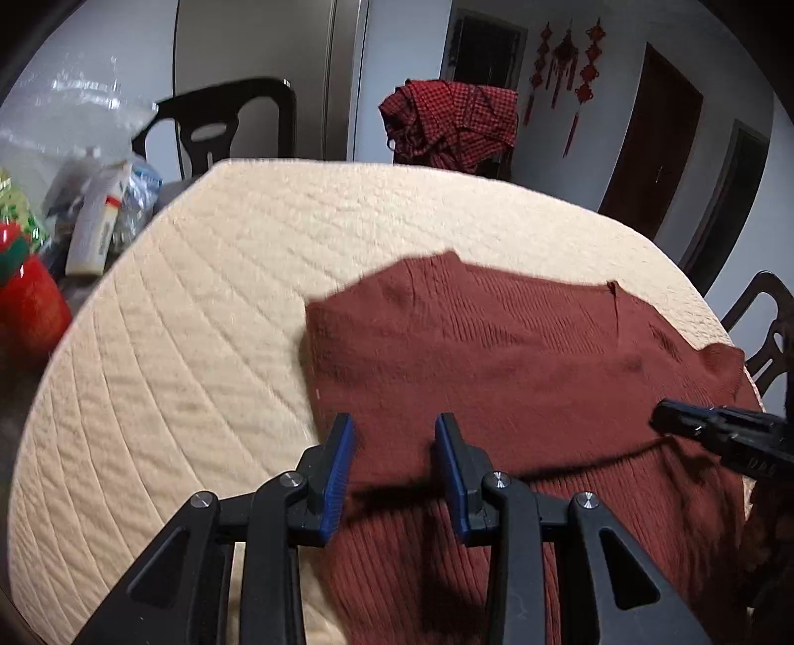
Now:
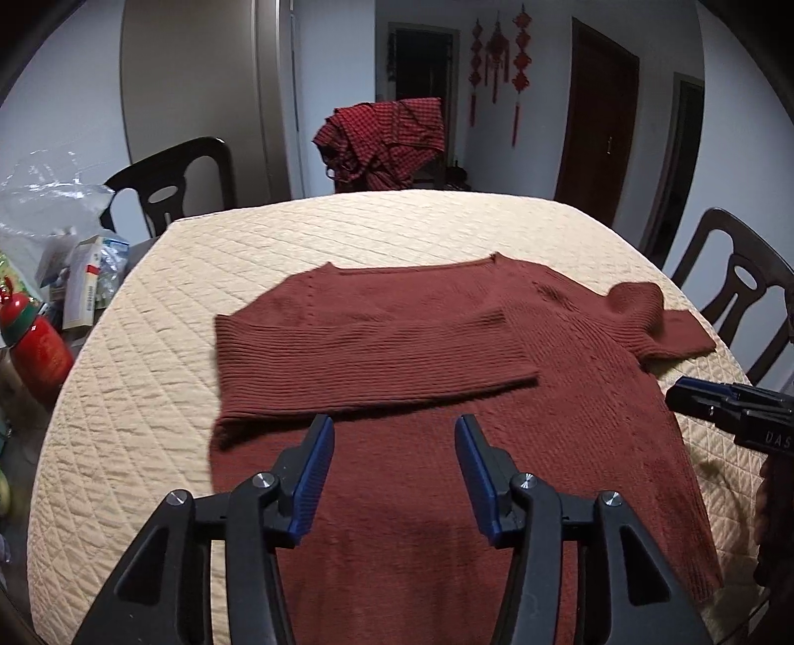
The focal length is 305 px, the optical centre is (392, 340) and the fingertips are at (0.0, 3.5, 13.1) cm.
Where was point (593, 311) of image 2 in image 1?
[694, 367]
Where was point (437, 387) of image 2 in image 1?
[605, 445]
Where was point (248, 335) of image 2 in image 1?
[362, 337]
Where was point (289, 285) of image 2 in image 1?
[406, 271]
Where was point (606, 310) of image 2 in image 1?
[702, 368]
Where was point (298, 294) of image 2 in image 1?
[422, 288]
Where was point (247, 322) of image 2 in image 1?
[361, 319]
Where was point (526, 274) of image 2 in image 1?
[641, 313]
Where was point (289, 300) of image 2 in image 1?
[411, 294]
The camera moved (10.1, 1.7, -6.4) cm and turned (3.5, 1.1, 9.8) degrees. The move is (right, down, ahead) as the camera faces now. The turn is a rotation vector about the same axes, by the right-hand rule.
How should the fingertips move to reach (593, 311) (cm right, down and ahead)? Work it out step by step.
Match in image 1: (694, 367)
Lens distortion: too large to triangulate
Depth ≈ 26.4 cm
Right of the camera ≈ 20.7 cm
Down from the camera ≈ -3.0 cm
From the fingertips = (right, down, depth) − fingertips = (20.7, -3.0, 26.4) − (0.0, 3.5, 13.1) = (20.7, -6.5, 13.3) cm
Is that point where the fingertips would close? no
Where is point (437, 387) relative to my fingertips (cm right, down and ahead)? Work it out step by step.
Match in image 1: (605, 445)
Lens distortion: too large to triangulate
Depth ≈ 20.8 cm
Right of the camera = (x − centre x) × depth / focal length = (437 − 392) × 20.8 / 305 = 3.1 cm
Down from the camera = (y − centre y) × depth / focal length = (387 − 340) × 20.8 / 305 = 3.2 cm
From the fingertips = (right, down, depth) − fingertips = (3.1, 3.2, 20.8) − (0.0, 3.5, 13.1) = (3.1, -0.3, 7.7) cm
Is that point where the fingertips would close? no
